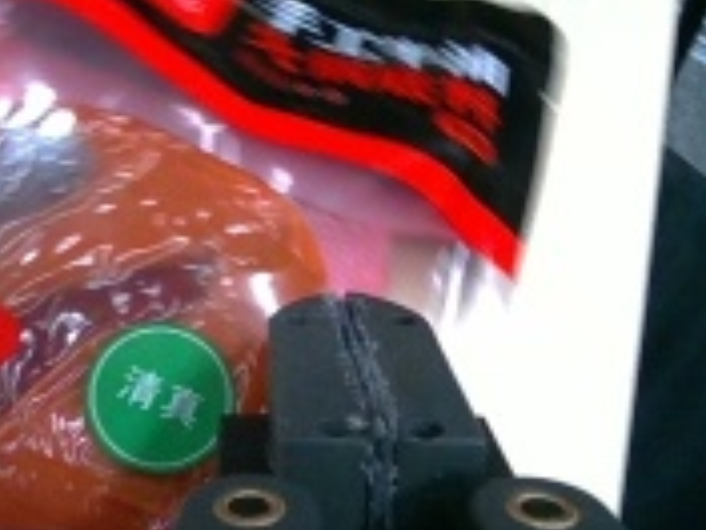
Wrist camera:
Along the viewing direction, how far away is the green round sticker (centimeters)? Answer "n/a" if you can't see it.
10.4
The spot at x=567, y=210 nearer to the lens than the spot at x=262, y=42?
no
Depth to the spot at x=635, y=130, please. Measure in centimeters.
18.6
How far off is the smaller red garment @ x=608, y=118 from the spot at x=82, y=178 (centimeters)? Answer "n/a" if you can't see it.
n/a
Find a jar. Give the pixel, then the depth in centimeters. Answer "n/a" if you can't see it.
n/a
